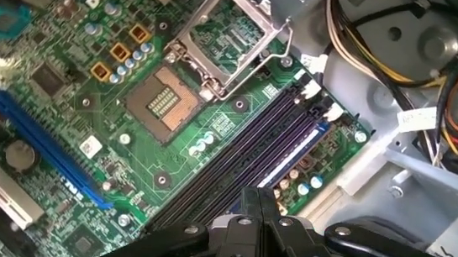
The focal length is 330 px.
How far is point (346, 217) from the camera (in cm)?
24.4
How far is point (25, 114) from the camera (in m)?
0.226
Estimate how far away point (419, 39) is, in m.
0.236
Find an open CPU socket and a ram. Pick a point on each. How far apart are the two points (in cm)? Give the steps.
Open CPU socket: at (163, 100), depth ≈ 22.8 cm
Ram: at (294, 149), depth ≈ 21.3 cm
Difference across the image ≈ 9.3 cm
Depth difference = 22.8 - 21.3 = 1.5 cm
Straight-line distance = sqrt(difference across the image^2 + depth difference^2) = sqrt(9.3^2 + 1.5^2) = 9.4 cm
